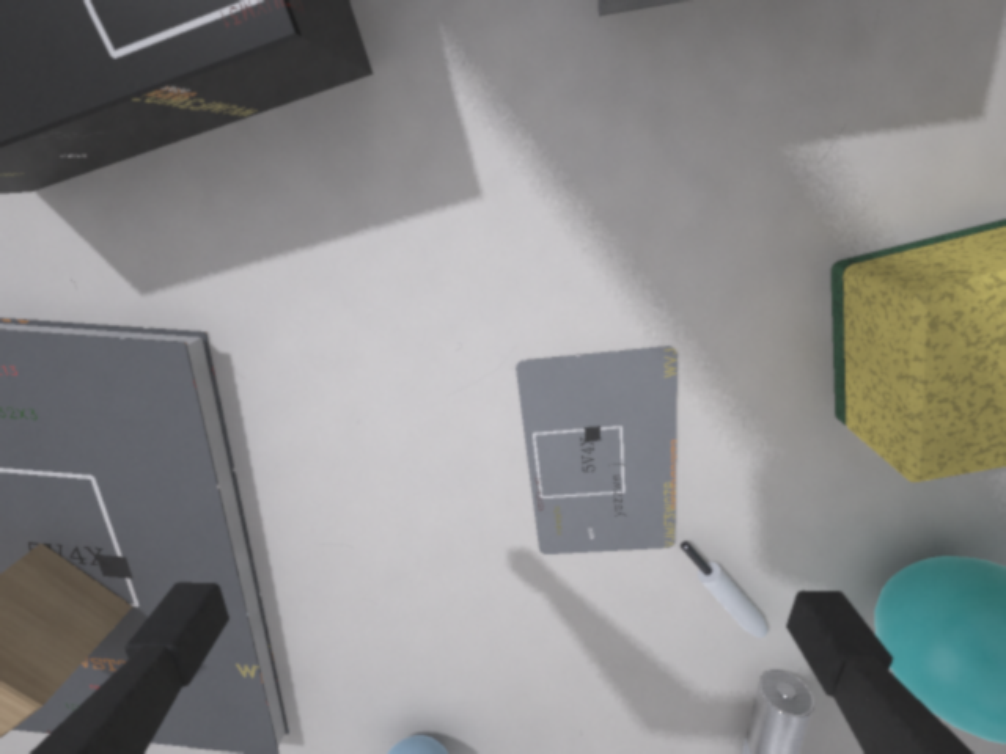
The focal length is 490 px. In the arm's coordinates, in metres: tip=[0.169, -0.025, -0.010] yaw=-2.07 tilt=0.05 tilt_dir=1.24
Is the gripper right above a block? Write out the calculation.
Block: pixel (47, 629)
Going straight down, the gripper lands at: (520, 402)
Gap right in the image ≈ -0.177 m
Gap up in the image ≈ -0.085 m
Image right, in the arm's axes = (cos(yaw), sin(yaw)) = (cos(-2.07), sin(-2.07)) = (-0.479, -0.878)
Image up, in the arm's axes = (-sin(yaw), cos(yaw)) = (0.878, -0.479)
Move = gap right * image right + gap up * image up = -0.177 * (-0.479, -0.878) + (-0.085) * (0.878, -0.479) = (0.010, 0.196) m
Goal = tip + move = (0.169, -0.025) + (0.010, 0.196) = (0.179, 0.171) m
Distance to move = sqrt(0.010^2 + 0.196^2) = 0.196 m
Lined up (within 0.02 m)? 0.196 >= 0.02, so no
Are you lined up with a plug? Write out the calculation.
Plug: pixel (726, 592)
Going straight down, the gripper lands at: (520, 402)
Gap right in the image ≈ 0.082 m
Gap up in the image ≈ -0.076 m
Image right, in the arm's axes = (cos(yaw), sin(yaw)) = (cos(-2.07), sin(-2.07)) = (-0.479, -0.878)
Image up, in the arm's axes = (-sin(yaw), cos(yaw)) = (0.878, -0.479)
Move = gap right * image right + gap up * image up = 0.082 * (-0.479, -0.878) + (-0.076) * (0.878, -0.479) = (-0.106, -0.036) m
Goal = tip + move = (0.169, -0.025) + (-0.106, -0.036) = (0.063, -0.061) m
Distance to move = sqrt((-0.106)^2 + (-0.036)^2) = 0.112 m
Lined up (within 0.02 m)? 0.112 >= 0.02, so no
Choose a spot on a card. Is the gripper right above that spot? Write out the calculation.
Card: pixel (602, 448)
Going straight down, the gripper lands at: (520, 402)
Gap right in the image ≈ 0.030 m
Gap up in the image ≈ -0.018 m
Image right, in the arm's axes = (cos(yaw), sin(yaw)) = (cos(-2.07), sin(-2.07)) = (-0.479, -0.878)
Image up, in the arm's axes = (-sin(yaw), cos(yaw)) = (0.878, -0.479)
Move = gap right * image right + gap up * image up = 0.030 * (-0.479, -0.878) + (-0.018) * (0.878, -0.479) = (-0.030, -0.018) m
Goal = tip + move = (0.169, -0.025) + (-0.030, -0.018) = (0.139, -0.043) m
Distance to move = sqrt((-0.030)^2 + (-0.018)^2) = 0.035 m
Lined up (within 0.02 m)? 0.035 >= 0.02, so no
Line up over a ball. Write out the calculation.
Ball: pixel (950, 640)
Going straight down, the gripper lands at: (520, 402)
Gap right in the image ≈ 0.137 m
Gap up in the image ≈ -0.060 m
Image right, in the arm's axes = (cos(yaw), sin(yaw)) = (cos(-2.07), sin(-2.07)) = (-0.479, -0.878)
Image up, in the arm's axes = (-sin(yaw), cos(yaw)) = (0.878, -0.479)
Move = gap right * image right + gap up * image up = 0.137 * (-0.479, -0.878) + (-0.060) * (0.878, -0.479) = (-0.118, -0.092) m
Goal = tip + move = (0.169, -0.025) + (-0.118, -0.092) = (0.051, -0.117) m
Distance to move = sqrt((-0.118)^2 + (-0.092)^2) = 0.150 m
Lined up before moving (within 0.02 m)? 0.150 >= 0.02, so no
